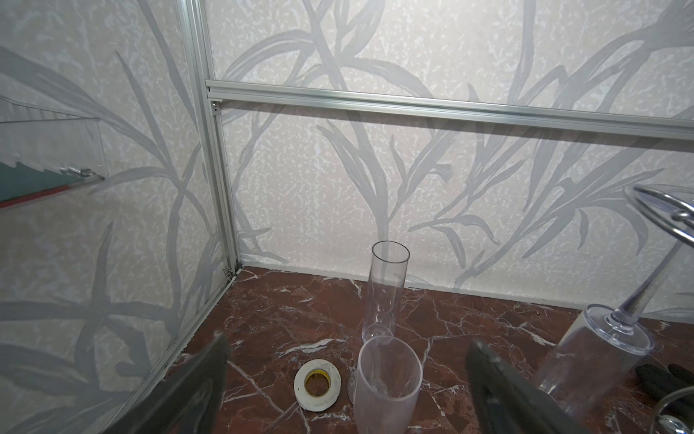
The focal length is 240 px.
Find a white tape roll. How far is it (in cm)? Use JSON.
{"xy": [319, 366], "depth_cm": 40.7}
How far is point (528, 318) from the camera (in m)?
0.538
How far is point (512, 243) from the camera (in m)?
0.576
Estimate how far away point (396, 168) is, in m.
0.533
